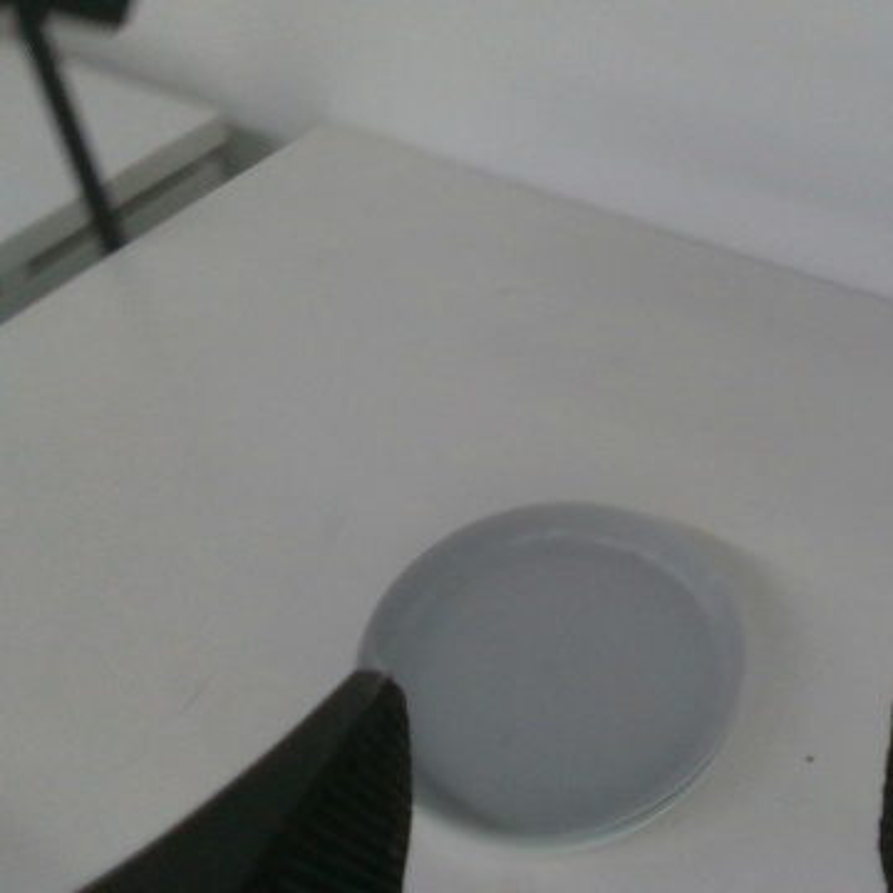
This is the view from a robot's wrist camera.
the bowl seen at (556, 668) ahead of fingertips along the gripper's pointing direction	37.2cm.
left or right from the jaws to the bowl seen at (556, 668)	Left.
